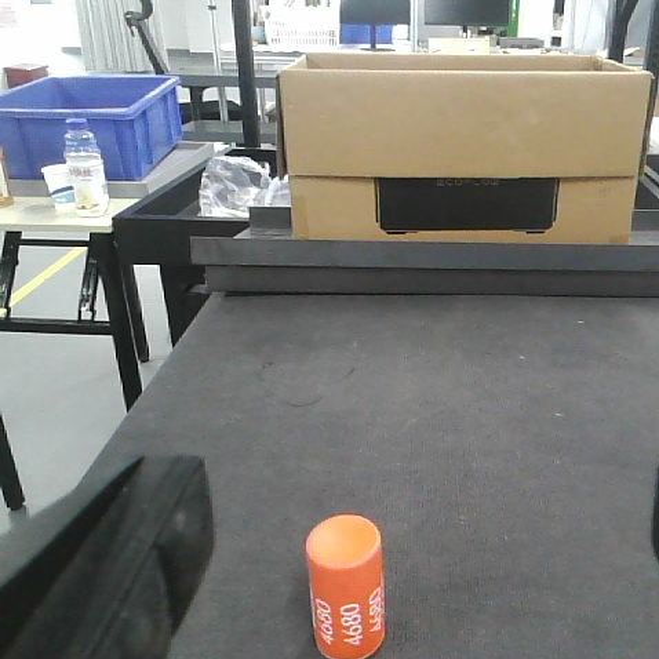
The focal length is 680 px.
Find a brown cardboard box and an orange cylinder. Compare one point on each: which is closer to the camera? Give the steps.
Brown cardboard box: pixel (466, 124), depth ≈ 85.6 cm
Orange cylinder: pixel (345, 550), depth ≈ 40.8 cm
Comparison: 40.8 < 85.6
Answer: orange cylinder
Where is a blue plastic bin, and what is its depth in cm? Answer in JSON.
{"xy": [133, 113], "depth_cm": 143.6}
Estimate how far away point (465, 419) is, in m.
0.671
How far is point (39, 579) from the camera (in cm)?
7.8
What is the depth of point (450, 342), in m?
0.812
